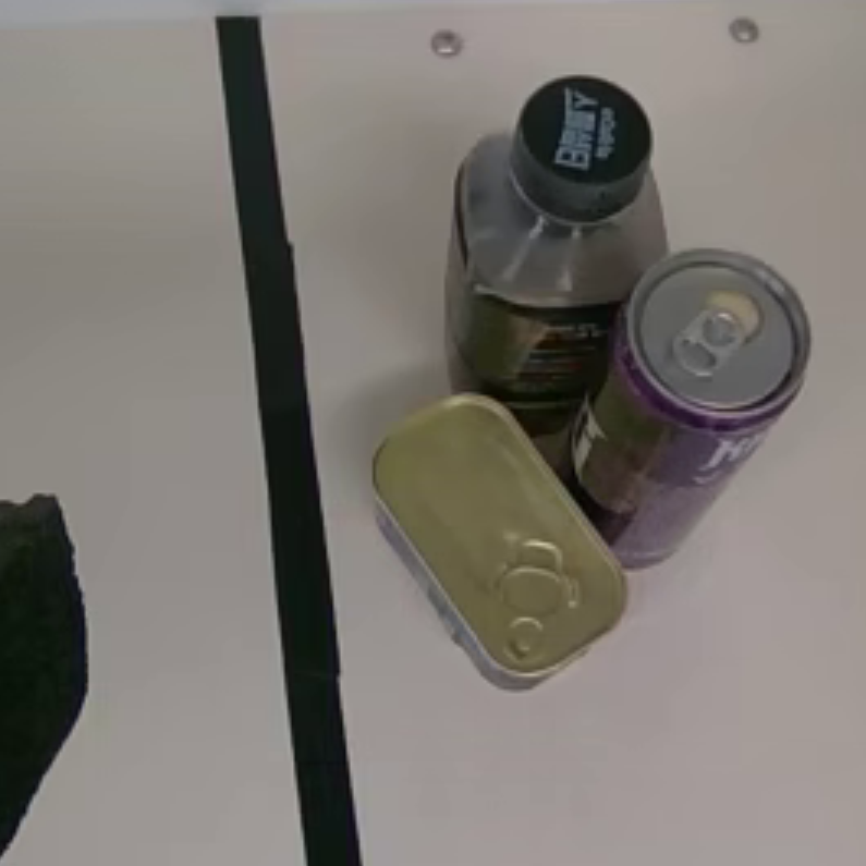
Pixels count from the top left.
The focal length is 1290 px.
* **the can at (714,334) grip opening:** 5.2 cm.
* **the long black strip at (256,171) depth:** 53.2 cm.
